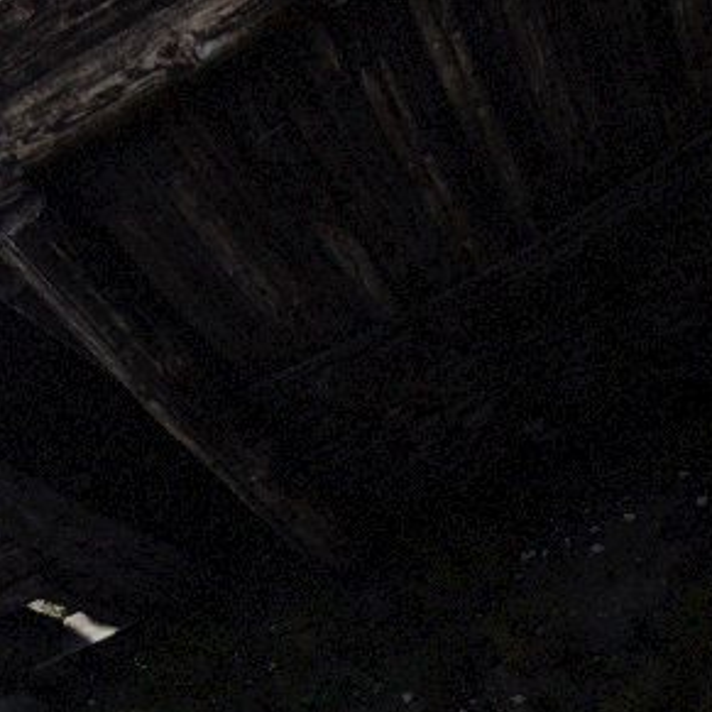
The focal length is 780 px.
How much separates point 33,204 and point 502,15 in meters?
3.07

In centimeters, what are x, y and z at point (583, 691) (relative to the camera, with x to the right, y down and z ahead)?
(180, 264, 567)

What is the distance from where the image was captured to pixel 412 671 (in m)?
6.66

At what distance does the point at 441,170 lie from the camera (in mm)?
5418

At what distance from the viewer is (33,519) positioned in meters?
7.08

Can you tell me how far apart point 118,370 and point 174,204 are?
50.8 inches

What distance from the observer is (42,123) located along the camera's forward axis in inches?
197

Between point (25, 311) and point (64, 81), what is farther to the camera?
point (25, 311)

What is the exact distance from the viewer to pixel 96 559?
7.44 meters

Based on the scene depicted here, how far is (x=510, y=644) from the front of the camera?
20.2 feet

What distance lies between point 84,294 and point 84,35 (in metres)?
1.55

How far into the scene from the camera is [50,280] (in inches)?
213

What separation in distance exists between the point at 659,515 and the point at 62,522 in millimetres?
5249

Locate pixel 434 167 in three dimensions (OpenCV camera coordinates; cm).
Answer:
(57, -121, 541)

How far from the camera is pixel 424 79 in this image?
5.07m

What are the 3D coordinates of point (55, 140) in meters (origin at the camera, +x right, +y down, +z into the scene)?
(-1.68, -1.19, 5.06)

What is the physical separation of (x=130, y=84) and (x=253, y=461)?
116 inches

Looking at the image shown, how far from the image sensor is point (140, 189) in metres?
5.40

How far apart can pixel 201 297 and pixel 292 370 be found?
2.92 feet
